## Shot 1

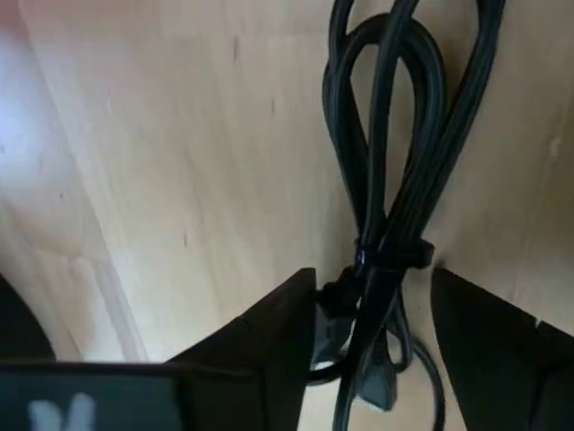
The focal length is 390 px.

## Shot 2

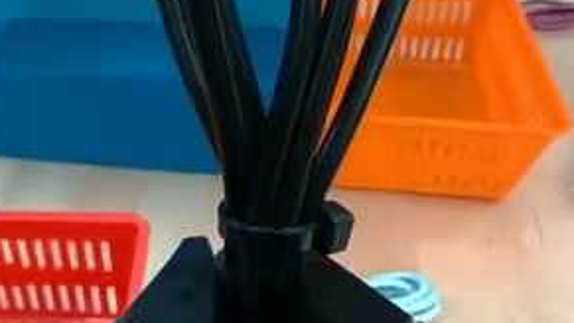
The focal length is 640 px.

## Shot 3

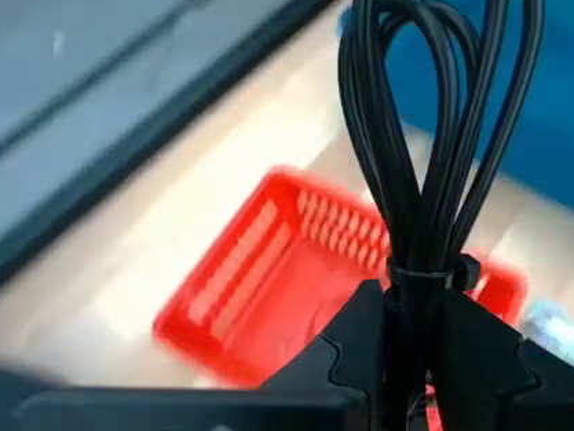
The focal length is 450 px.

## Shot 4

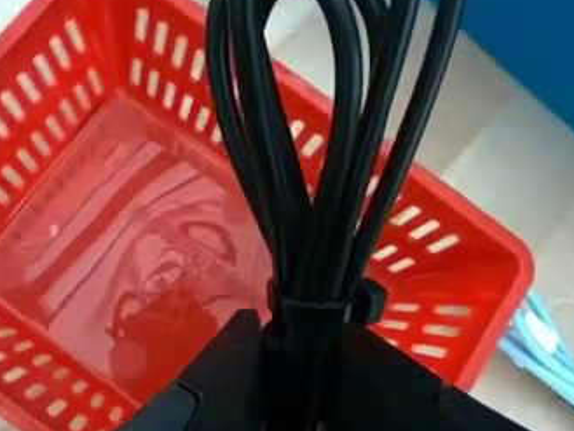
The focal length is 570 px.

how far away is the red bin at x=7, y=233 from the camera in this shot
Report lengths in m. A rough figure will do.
About 0.18 m

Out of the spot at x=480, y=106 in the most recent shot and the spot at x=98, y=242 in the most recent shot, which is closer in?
The spot at x=98, y=242 in the most recent shot

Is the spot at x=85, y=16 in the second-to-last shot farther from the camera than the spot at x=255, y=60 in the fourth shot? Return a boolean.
True

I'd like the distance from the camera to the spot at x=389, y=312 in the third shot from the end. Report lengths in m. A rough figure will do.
About 0.08 m

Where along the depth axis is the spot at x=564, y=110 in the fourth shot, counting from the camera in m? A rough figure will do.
About 0.24 m

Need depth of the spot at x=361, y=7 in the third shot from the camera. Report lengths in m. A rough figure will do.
About 0.08 m

